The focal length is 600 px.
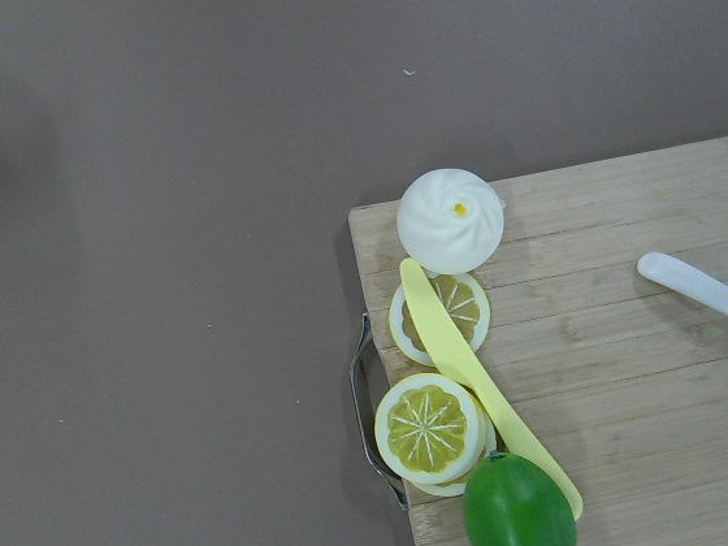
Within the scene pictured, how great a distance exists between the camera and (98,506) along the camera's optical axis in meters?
0.346

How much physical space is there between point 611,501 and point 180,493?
0.824 ft

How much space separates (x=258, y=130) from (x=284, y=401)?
0.552ft

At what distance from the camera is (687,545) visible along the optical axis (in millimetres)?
349

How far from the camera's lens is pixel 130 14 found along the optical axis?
1.266 feet

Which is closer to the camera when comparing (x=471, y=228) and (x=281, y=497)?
(x=471, y=228)

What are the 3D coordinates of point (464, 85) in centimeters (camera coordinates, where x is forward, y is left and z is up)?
(39.1, -6.4, 12.0)

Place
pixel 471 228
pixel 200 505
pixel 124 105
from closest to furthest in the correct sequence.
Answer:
pixel 471 228
pixel 200 505
pixel 124 105

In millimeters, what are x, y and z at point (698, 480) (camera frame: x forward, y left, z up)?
(353, -195, -121)

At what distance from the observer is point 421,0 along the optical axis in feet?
1.302

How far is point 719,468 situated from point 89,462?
370 mm

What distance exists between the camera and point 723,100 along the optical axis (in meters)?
0.397

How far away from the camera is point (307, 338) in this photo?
36.5 cm

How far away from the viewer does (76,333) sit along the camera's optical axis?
1.175ft

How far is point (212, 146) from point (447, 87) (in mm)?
154

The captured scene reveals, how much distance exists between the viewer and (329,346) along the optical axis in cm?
36.5

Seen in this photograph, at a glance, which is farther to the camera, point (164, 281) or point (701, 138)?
point (701, 138)

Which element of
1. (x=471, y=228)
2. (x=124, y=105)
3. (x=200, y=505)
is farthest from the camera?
(x=124, y=105)

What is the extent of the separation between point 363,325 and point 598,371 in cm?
14.1

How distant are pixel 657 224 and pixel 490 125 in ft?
0.387

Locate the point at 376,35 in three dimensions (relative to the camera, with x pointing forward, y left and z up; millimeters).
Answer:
(392, -8, 152)

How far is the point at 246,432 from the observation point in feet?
1.168

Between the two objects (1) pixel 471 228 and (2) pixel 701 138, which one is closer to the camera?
(1) pixel 471 228
